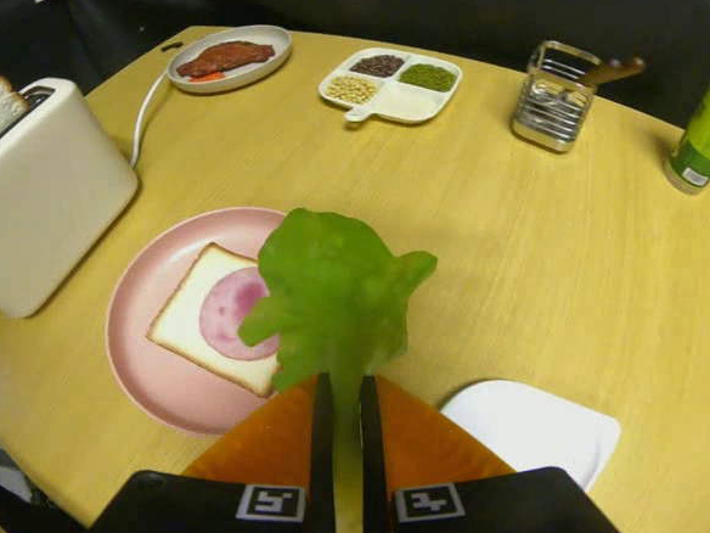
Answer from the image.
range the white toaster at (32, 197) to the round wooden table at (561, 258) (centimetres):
46.4
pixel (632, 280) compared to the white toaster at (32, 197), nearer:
white toaster at (32, 197)
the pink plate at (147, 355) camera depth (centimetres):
27.8
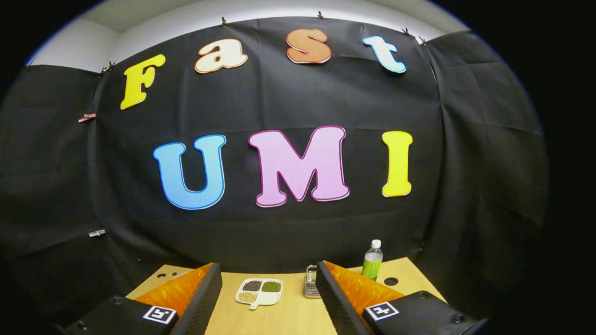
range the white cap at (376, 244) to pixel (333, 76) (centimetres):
70.7
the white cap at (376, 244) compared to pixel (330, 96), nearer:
white cap at (376, 244)
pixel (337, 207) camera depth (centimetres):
71.5
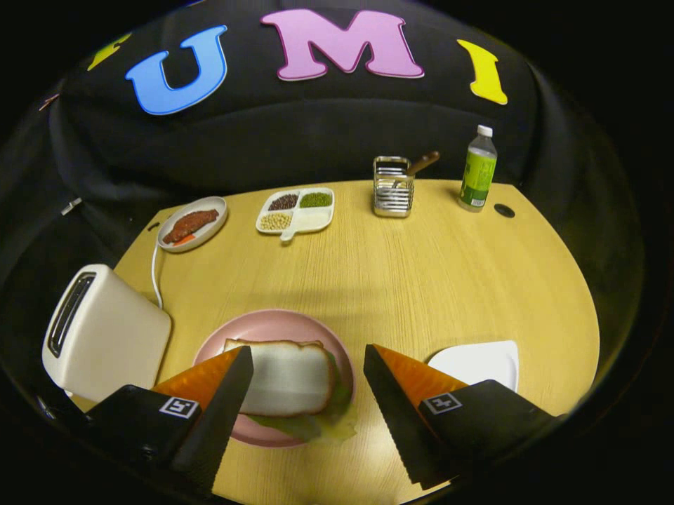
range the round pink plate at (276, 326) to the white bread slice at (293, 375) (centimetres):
8.3
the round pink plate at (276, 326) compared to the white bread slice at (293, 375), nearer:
white bread slice
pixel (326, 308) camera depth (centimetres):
30.9
